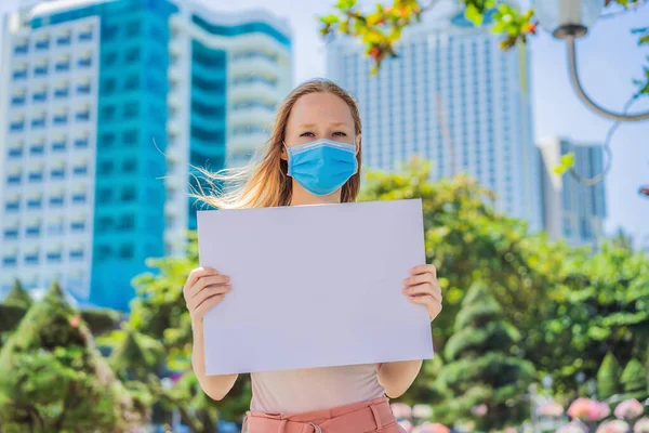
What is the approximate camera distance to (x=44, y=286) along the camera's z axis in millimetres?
55500

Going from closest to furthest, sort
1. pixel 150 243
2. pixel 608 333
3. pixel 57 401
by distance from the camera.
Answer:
pixel 57 401
pixel 608 333
pixel 150 243

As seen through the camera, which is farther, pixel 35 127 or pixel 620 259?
pixel 35 127

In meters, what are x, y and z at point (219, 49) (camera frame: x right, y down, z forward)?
(-8.30, -13.16, 63.66)

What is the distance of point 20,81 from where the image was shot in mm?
60312

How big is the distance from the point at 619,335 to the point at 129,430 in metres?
13.4

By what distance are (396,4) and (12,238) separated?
5782 centimetres

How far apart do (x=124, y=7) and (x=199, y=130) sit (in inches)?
400

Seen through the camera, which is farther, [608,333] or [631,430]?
[608,333]

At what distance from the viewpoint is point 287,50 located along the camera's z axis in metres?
65.2

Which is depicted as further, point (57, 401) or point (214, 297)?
point (57, 401)

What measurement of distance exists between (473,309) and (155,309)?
852 cm

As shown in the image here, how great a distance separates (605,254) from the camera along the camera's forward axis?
23.0 metres

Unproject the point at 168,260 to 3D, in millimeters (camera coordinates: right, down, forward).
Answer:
(-3334, 935, 17250)

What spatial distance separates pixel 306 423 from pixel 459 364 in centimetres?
873

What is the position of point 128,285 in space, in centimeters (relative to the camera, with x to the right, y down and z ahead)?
(-1279, 448, 5269)

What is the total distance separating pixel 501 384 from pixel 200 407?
405cm

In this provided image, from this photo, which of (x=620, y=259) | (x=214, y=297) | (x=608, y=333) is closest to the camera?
(x=214, y=297)

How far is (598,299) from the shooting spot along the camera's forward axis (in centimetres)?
1922

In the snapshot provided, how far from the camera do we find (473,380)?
10.2 meters

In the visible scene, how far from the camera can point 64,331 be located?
22.4 ft

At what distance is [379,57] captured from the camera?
14.2 ft

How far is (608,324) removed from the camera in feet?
59.1
